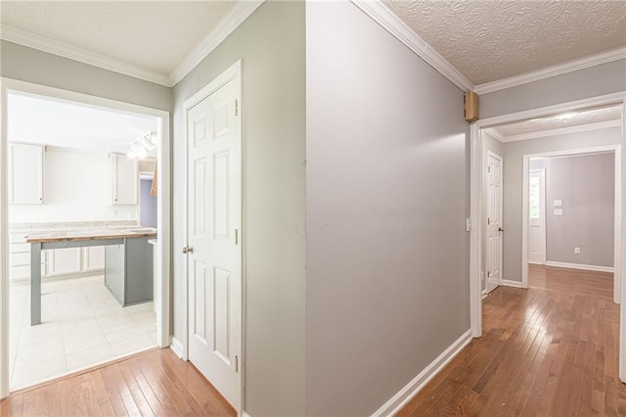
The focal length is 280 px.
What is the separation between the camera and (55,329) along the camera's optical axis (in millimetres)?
2930

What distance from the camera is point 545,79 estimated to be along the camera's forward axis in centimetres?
241

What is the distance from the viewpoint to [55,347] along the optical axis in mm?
2539

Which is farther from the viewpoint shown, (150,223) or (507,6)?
(150,223)

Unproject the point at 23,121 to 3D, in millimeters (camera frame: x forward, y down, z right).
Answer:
(3758, -1156, -3860)

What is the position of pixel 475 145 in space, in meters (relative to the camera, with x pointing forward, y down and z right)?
(2.73, -0.61, 1.58)

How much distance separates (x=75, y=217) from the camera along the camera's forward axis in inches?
212

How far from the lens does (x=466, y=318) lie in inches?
105

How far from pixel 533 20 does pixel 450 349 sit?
2.43 m

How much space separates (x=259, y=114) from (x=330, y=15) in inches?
23.1

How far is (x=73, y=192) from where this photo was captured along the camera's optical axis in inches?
211

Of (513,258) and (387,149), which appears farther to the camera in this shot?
(513,258)

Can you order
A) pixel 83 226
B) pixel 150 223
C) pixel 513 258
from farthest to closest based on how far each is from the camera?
pixel 150 223
pixel 83 226
pixel 513 258

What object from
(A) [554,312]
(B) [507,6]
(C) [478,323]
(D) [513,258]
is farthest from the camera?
(D) [513,258]

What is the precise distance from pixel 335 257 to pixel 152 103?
222 cm

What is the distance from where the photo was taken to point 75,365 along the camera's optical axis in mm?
2260

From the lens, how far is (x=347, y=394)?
145 cm

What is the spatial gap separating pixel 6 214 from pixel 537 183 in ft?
27.8

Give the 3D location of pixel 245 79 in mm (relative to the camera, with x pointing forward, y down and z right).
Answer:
(1658, -758, -401)

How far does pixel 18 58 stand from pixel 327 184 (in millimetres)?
2304

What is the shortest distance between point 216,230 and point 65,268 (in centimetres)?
502

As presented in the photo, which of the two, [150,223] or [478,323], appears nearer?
[478,323]

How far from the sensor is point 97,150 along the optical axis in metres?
5.51
